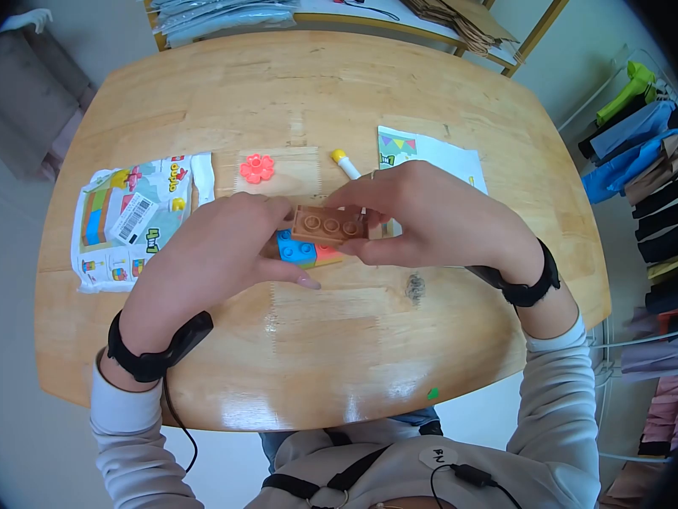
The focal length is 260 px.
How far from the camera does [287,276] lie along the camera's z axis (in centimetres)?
21.1

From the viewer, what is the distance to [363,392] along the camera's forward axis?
0.818 feet

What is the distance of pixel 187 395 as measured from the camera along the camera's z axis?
214 mm

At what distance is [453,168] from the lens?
0.352 metres

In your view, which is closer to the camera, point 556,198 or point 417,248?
point 417,248

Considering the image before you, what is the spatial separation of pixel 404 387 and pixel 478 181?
12.37 inches

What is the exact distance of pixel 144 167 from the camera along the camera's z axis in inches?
9.61

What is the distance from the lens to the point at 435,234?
0.150m

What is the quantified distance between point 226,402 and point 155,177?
27.1 centimetres

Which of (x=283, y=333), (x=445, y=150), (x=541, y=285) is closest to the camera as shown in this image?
(x=541, y=285)

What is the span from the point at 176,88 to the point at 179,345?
0.420 metres

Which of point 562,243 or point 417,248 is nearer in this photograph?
point 417,248

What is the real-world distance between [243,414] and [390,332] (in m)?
0.182

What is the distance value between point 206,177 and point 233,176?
33mm

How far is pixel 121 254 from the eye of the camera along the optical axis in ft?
0.688

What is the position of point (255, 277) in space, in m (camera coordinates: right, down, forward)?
(-0.060, 0.016, 0.179)

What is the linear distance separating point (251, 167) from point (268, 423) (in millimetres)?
288

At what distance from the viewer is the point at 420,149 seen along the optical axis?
0.349m

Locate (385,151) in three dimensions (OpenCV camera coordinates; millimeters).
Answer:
(66, -143, 337)

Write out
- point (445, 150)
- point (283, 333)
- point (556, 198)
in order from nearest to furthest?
point (283, 333) < point (445, 150) < point (556, 198)

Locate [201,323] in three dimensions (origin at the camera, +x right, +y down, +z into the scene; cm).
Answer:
(-11.8, 5.9, 19.5)

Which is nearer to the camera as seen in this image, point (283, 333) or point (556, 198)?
point (283, 333)

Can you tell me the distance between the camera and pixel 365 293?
11.08 inches
